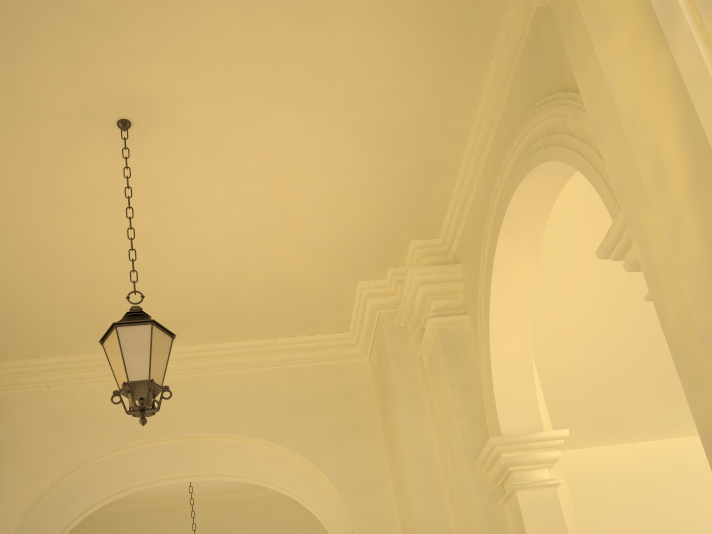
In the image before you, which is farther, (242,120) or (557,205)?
(557,205)

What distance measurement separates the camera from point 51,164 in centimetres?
719

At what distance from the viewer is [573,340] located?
37.0 feet

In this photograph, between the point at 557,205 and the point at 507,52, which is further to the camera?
the point at 557,205

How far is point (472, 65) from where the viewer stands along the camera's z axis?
278 inches

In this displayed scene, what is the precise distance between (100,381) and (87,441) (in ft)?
2.34

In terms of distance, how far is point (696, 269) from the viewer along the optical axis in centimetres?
326

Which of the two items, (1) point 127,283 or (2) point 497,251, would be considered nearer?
(2) point 497,251

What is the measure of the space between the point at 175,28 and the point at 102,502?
5.99 meters

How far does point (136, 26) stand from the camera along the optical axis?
630 cm

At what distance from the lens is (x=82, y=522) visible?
13076mm

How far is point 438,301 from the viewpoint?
8526mm

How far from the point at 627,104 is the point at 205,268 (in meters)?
5.52

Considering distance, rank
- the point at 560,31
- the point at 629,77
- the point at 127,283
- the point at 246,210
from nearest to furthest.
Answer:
the point at 629,77
the point at 560,31
the point at 246,210
the point at 127,283

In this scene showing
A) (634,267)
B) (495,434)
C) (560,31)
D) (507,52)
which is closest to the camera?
(634,267)

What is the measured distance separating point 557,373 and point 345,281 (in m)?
4.26

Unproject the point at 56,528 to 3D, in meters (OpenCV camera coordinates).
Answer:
(-3.40, 2.93, 9.57)

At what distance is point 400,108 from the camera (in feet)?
24.0

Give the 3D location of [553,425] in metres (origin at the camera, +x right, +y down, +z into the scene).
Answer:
(3.11, 2.47, 13.58)

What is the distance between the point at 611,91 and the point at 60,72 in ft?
13.5

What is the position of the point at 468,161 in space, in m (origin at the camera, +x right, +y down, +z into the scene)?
(0.97, -0.89, 7.85)

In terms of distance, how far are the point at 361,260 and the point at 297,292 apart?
31.1 inches

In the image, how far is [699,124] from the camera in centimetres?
324
